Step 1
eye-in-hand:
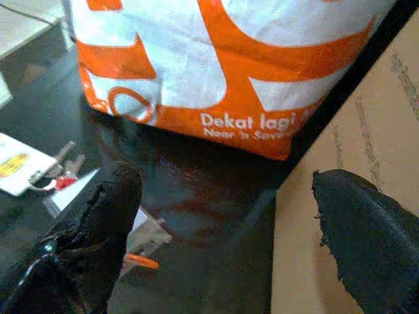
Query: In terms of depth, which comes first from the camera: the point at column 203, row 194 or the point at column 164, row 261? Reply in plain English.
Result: Going with the point at column 164, row 261.
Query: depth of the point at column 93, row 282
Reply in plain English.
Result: I'd estimate 6.6 cm.
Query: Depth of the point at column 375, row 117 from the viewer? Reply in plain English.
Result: Estimated at 16.0 cm.
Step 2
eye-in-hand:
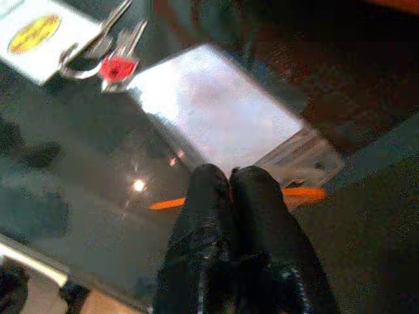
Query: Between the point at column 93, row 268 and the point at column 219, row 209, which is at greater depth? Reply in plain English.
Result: The point at column 93, row 268 lies farther out.
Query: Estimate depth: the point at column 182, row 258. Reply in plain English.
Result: The camera is 5.9 cm from the point at column 182, row 258.
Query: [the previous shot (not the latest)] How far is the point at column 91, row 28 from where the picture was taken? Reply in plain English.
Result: Estimated at 25.7 cm.
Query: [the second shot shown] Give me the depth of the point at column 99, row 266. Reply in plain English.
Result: Its depth is about 11.9 cm.
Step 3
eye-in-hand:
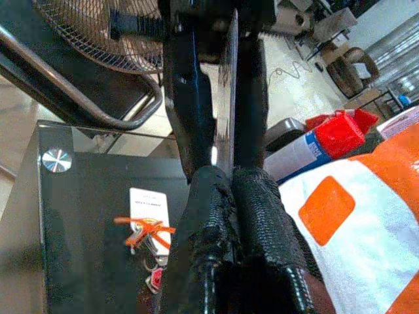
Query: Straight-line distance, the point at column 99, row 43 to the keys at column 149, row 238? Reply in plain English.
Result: Roughly 40.3 cm.
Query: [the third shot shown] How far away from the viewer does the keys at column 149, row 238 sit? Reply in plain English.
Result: About 29.5 cm from the camera.
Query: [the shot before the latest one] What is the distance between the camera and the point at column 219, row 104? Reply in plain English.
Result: About 13.6 cm.
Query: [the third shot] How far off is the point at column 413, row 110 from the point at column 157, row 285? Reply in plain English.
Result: It comes to 35.3 cm.
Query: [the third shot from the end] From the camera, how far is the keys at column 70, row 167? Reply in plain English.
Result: 27.4 cm.
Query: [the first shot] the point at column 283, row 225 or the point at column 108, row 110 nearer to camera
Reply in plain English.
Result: The point at column 283, row 225 is in front.
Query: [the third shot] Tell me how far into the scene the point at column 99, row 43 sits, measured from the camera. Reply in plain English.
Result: Estimated at 51.0 cm.
